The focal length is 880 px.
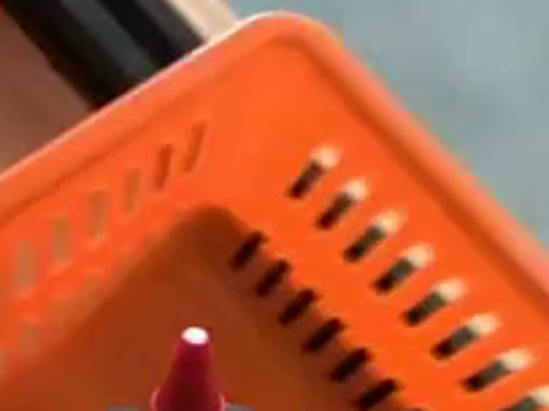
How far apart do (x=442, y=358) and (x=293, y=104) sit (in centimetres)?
4.9

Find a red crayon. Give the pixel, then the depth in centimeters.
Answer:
(185, 388), 9.0 centimeters

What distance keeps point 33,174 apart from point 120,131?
0.014 metres

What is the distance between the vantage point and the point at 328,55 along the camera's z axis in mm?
139

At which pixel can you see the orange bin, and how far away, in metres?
[382, 352], 0.160 metres

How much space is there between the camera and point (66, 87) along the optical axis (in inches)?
7.42

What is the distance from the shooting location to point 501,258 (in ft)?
0.453

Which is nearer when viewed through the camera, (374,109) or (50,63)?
(374,109)

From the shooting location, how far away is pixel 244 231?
16.9cm

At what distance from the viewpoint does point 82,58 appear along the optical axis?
184 mm

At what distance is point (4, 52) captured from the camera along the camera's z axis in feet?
0.615

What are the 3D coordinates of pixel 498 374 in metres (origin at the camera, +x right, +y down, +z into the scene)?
(0.035, 0.028, 0.148)

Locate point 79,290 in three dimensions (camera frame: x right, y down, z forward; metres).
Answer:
(-0.035, 0.015, 0.154)

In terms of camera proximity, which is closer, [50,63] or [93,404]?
[93,404]

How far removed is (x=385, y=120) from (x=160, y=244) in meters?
0.053

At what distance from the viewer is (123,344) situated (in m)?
0.165

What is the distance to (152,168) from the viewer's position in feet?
0.457

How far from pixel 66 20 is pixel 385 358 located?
3.62 inches

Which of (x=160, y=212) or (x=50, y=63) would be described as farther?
(x=50, y=63)
